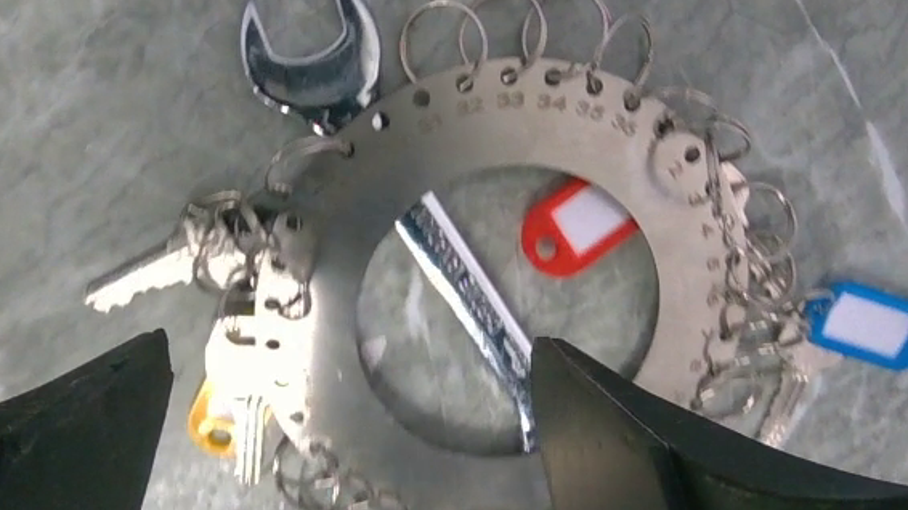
- gap fingertips the yellow-headed key at (212,419): 0.072 meters
- gripper nearer the silver key at (143,278) vs the blue tag at (873,323): the silver key
- the red tag at (578,225) lateral displacement: right: 0.061 meters
- measured fingertip distance to the shiny metal strip at (474,307): 0.060 meters
- the red tag at (578,225) camera depth: 0.191 meters
